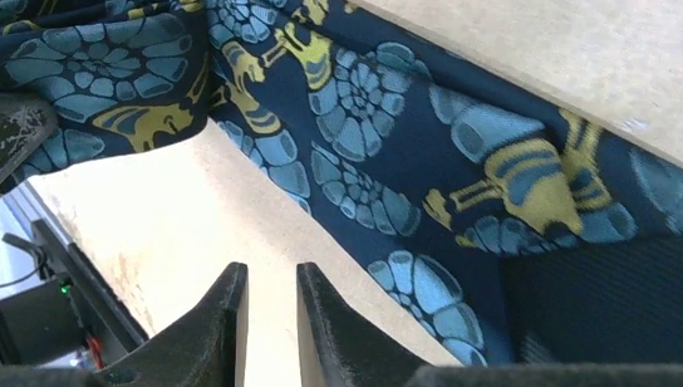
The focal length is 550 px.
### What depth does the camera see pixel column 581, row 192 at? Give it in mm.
Roughly 120 mm.

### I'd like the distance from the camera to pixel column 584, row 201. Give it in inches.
Roughly 4.8 in.

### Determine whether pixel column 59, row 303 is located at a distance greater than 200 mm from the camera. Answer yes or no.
Yes.

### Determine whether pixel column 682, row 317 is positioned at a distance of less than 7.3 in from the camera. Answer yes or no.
Yes.

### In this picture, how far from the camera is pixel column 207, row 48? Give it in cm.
Roughly 18.9 cm.

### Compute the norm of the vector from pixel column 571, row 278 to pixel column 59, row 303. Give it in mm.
Roughly 399 mm.

